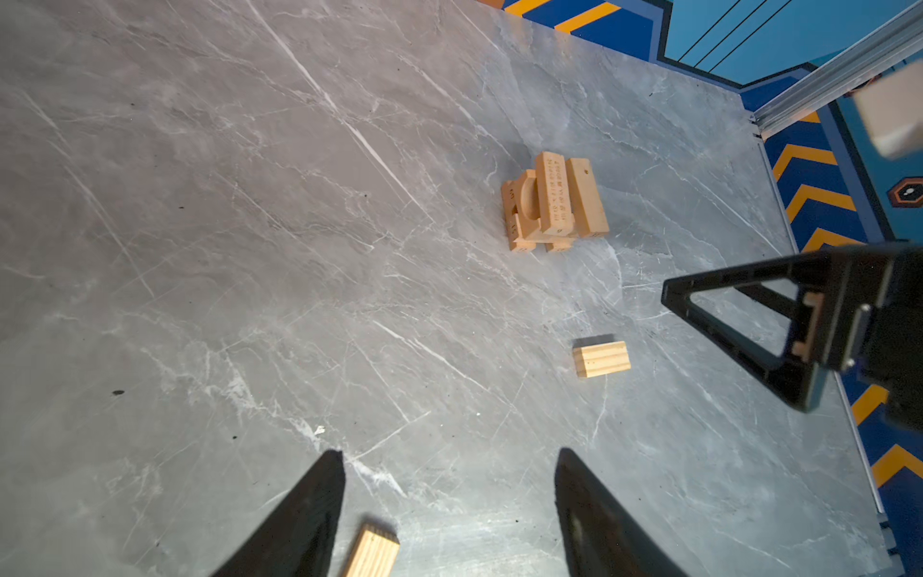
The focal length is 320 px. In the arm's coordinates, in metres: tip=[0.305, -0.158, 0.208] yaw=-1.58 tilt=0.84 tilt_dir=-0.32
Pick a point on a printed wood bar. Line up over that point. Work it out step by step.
Printed wood bar: at (373, 558)
Spot straight below the gripper: (372, 422)
Offset right in the picture ~ 0.005 m
Offset up in the picture ~ -0.085 m
Picture right, in the arm's axes = (cos(yaw), sin(yaw)) = (cos(-1.58), sin(-1.58)) = (-0.009, -1.000)
Picture up, in the arm's axes = (-sin(yaw), cos(yaw)) = (1.000, -0.009)
Move = offset right * picture right + offset up * picture up = 0.005 * (-0.009, -1.000) + (-0.085) * (1.000, -0.009) = (-0.085, -0.004) m
Goal = tip + move = (0.305, -0.158) + (-0.085, -0.004) = (0.220, -0.162) m
Length of the move = sqrt((-0.085)**2 + (-0.004)**2) = 0.085 m
Lined up before the move (within 0.02 m)? 0.085 >= 0.02, so no
